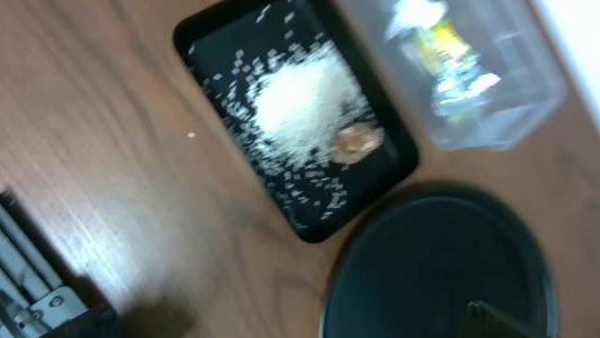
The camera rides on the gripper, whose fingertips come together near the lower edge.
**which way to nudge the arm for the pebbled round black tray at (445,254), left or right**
Right.

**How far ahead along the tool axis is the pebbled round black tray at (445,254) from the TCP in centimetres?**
Approx. 32.7 centimetres.

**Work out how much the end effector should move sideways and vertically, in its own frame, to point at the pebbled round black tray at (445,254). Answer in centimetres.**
Right: 20.7 centimetres, down: 21.0 centimetres.

